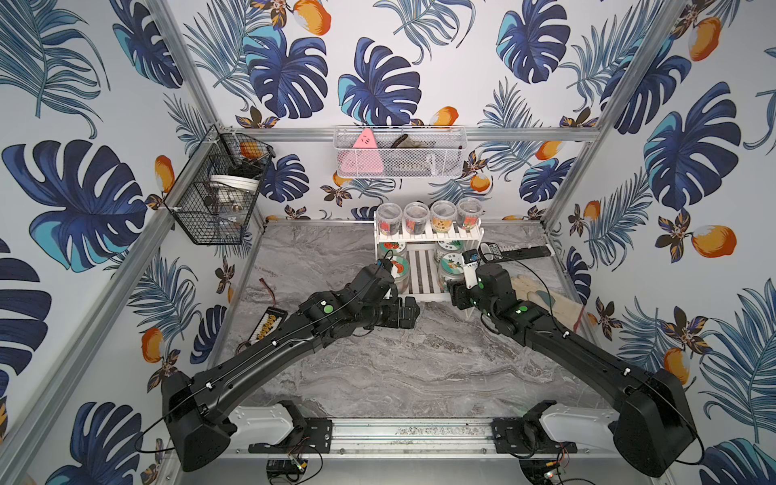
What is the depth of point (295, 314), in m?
0.49
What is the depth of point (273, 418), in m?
0.59
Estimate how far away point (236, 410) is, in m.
0.52
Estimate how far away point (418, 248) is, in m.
0.98
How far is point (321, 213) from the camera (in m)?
1.25
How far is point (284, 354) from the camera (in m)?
0.45
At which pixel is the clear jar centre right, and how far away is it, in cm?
(470, 210), 79.8 cm
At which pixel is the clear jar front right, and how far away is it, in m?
(443, 213), 0.795 m
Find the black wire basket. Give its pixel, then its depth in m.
(222, 197), 0.926 m
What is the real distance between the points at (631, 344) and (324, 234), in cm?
105.8
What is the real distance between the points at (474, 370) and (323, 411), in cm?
43.4
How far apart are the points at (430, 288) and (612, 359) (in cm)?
47.9
